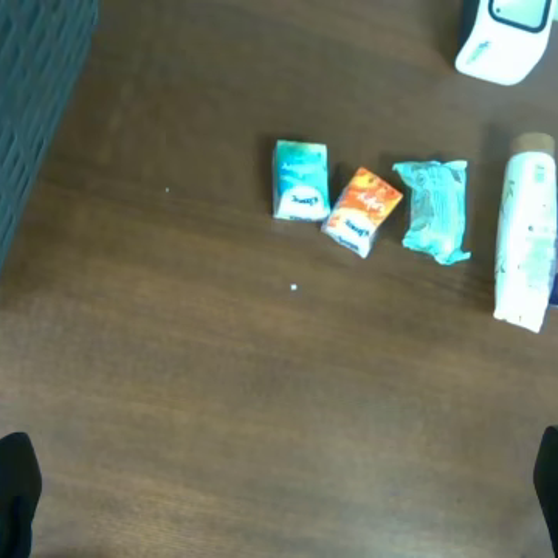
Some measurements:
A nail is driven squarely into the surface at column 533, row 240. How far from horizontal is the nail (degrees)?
80

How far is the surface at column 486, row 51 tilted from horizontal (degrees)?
85

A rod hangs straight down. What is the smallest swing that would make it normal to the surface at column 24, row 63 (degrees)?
86

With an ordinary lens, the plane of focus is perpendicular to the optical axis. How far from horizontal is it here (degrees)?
19

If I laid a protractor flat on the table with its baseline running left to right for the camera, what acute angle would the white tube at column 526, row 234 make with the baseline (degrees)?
82

